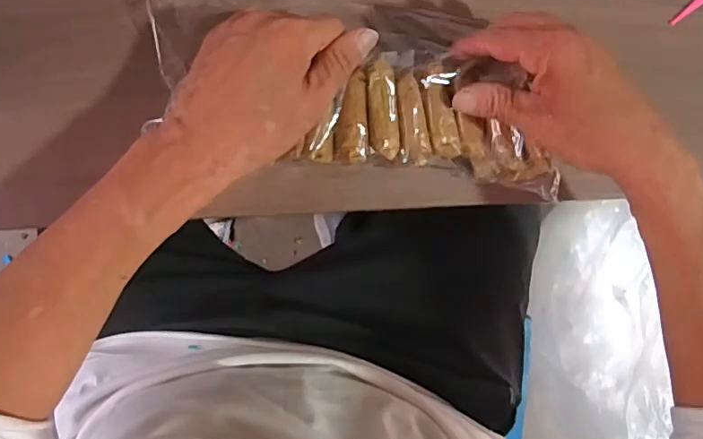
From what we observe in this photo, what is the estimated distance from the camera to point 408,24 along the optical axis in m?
0.37

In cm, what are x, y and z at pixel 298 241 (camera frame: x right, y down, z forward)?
(-9.4, 3.9, 98.7)

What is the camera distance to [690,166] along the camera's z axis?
0.27 meters

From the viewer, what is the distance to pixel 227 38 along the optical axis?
0.28 m

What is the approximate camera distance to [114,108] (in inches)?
13.77

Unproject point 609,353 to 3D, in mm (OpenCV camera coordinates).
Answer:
(337, 175, 649)

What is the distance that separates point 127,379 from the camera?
0.40 metres

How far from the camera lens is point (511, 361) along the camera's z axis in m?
0.45

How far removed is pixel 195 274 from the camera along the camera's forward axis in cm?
47.6

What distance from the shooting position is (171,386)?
373mm

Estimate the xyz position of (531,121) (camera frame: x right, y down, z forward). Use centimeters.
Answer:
(10.1, -5.5, 29.5)

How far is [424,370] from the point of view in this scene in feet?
1.35
